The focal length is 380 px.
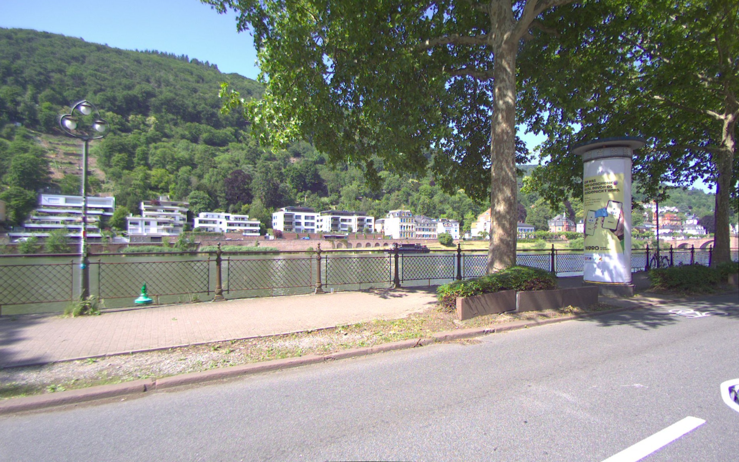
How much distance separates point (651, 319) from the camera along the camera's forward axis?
7.46 meters

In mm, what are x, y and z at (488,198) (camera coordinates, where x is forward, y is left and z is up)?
(9101, -2785, 808)

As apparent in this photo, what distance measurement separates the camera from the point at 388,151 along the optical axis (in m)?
8.57

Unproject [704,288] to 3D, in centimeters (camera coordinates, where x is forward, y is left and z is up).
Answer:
(1200, -1050, -166)

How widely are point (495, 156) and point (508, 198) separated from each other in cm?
100

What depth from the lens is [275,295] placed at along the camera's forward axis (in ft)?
30.0

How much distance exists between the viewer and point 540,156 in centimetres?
2243

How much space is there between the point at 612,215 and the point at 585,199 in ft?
2.83

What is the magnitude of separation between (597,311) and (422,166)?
8.42 meters

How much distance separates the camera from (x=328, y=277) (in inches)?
405

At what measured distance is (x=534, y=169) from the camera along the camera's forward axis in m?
21.9

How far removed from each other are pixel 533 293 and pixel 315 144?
20.9 feet

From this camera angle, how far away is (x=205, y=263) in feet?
28.6

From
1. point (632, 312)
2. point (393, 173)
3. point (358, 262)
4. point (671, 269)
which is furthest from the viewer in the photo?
point (393, 173)

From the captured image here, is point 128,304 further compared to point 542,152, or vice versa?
point 542,152

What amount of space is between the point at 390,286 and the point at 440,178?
8487mm

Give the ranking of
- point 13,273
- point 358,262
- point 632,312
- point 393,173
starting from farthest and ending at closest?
point 393,173 → point 358,262 → point 632,312 → point 13,273

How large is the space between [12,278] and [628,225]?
47.9 feet

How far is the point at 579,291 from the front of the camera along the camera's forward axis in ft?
29.8

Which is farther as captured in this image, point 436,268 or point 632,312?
point 436,268

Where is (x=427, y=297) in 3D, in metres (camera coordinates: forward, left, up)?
(9.06, -1.32, -1.46)

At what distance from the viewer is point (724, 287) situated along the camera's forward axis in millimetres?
12541

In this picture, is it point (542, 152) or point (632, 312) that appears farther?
point (542, 152)
